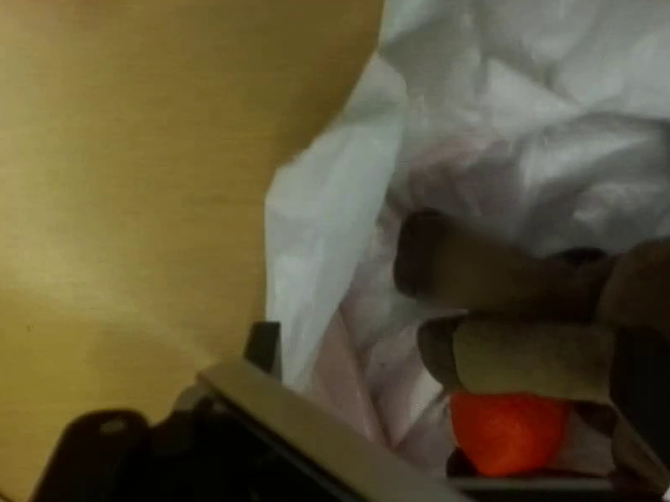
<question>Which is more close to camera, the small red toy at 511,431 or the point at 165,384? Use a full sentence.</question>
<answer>The nearer to the camera, of the small red toy at 511,431 and the point at 165,384, is the small red toy at 511,431.</answer>
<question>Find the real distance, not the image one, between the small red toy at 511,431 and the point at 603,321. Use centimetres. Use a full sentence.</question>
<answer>The segment joining the small red toy at 511,431 and the point at 603,321 has a length of 6.4 centimetres.</answer>
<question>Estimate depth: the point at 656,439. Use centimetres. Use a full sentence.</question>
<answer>The point at 656,439 lies at roughly 14.1 centimetres from the camera.</answer>
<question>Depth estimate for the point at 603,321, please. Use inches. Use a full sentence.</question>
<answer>Along the camera's viewing axis, the point at 603,321 is 7.4 inches out.</answer>
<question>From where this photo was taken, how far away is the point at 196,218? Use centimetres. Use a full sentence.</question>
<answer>From where the picture was taken, the point at 196,218 is about 28.3 centimetres away.</answer>
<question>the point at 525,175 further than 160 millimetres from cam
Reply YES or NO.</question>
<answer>YES</answer>
